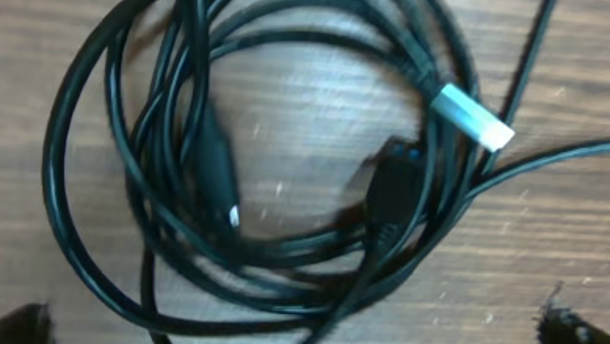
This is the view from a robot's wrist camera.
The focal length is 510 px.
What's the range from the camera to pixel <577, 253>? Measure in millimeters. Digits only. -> 201
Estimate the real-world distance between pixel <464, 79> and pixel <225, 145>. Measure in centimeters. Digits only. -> 8.9
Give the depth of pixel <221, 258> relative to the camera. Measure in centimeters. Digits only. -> 17.7
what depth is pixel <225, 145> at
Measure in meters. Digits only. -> 0.177
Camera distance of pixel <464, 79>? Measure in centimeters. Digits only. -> 18.4
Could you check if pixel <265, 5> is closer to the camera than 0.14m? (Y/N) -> N.
